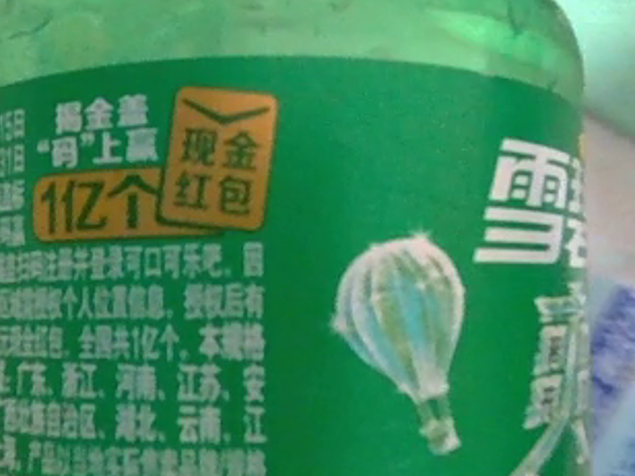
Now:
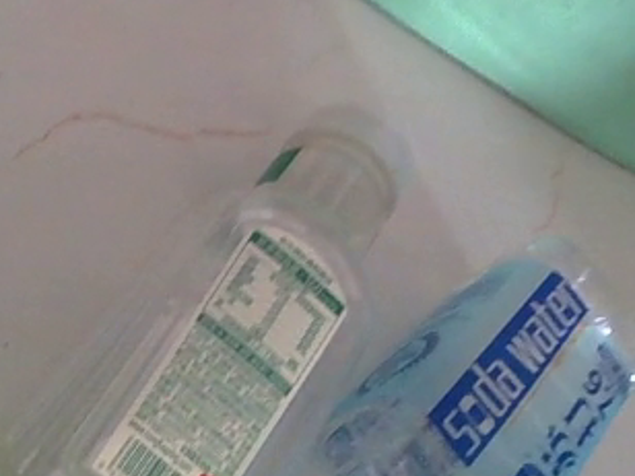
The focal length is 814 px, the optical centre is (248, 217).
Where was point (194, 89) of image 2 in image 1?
hidden
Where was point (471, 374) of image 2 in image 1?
hidden
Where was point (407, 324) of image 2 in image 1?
hidden
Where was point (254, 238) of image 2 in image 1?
hidden
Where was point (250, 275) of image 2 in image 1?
hidden
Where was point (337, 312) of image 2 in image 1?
hidden
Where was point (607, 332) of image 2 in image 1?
out of view
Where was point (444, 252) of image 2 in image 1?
hidden
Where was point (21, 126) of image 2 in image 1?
hidden
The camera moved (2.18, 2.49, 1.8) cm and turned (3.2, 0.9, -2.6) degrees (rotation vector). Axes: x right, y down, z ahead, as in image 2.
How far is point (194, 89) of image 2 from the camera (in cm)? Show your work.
Match in image 1: hidden, so can't triangulate
Depth by eye ~ 28.5 cm
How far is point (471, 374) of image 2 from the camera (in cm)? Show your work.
Match in image 1: hidden, so can't triangulate
Depth by eye ~ 21.0 cm
